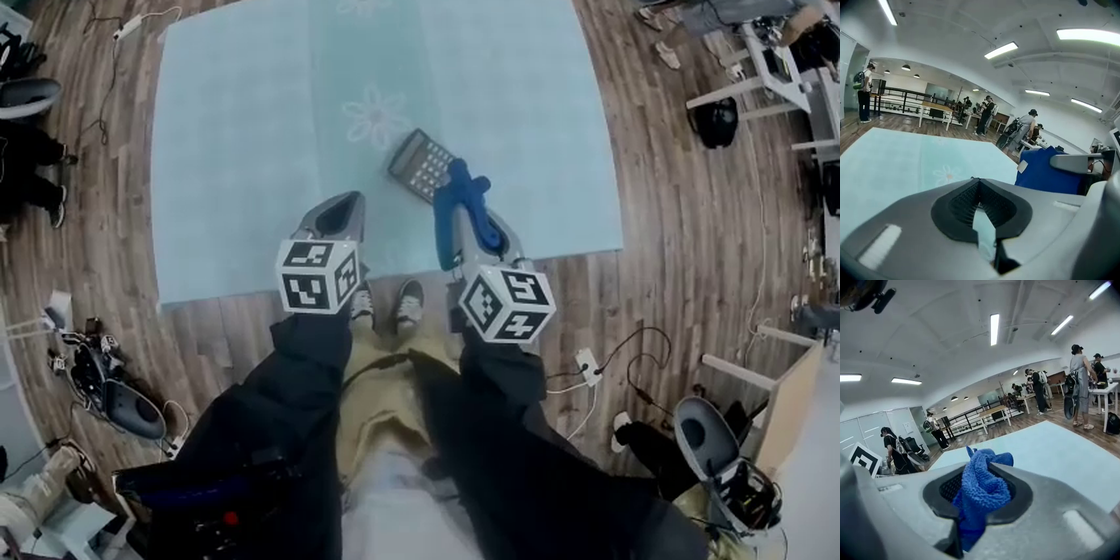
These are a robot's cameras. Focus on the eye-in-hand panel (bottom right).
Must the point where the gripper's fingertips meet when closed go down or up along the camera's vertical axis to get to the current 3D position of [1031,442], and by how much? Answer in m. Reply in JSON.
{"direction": "down", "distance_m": 0.101}

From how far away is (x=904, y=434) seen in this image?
2.487 meters

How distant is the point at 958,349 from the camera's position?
2697mm

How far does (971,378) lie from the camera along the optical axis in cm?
350.5

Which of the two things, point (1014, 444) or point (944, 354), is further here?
point (944, 354)

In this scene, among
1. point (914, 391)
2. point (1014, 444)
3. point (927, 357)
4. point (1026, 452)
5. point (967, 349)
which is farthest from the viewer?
point (914, 391)

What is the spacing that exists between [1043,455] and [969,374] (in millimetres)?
3932

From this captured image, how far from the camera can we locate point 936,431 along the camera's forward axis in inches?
118.59

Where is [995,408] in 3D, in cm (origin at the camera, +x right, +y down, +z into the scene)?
(59.4, -42.8, 308.2)

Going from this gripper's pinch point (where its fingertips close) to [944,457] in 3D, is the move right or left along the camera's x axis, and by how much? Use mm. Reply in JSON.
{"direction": "left", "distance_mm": 372}

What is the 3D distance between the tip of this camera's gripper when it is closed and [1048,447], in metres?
0.504

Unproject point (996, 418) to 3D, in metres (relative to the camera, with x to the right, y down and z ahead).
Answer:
(0.817, -0.069, 4.110)

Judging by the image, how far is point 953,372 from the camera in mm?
3453

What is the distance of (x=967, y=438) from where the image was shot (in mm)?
3365

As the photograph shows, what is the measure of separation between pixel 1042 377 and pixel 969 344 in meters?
3.034

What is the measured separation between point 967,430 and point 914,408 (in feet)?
9.605

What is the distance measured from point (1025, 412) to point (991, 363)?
274.6 centimetres

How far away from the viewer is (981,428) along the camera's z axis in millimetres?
3856

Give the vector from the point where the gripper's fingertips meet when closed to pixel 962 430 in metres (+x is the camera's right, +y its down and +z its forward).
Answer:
(-0.929, 0.497, 4.285)

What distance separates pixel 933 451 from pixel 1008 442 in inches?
143.00

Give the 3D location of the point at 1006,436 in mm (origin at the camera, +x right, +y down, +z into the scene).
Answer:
(241, 155, 734)

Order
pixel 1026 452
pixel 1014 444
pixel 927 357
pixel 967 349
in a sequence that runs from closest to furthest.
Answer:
pixel 1026 452
pixel 1014 444
pixel 927 357
pixel 967 349

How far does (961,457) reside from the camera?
0.669 metres

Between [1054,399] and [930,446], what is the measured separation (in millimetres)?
6971

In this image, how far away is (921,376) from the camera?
330.7 cm

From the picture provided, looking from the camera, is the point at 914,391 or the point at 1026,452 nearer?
the point at 1026,452

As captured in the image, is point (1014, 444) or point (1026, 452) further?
point (1014, 444)
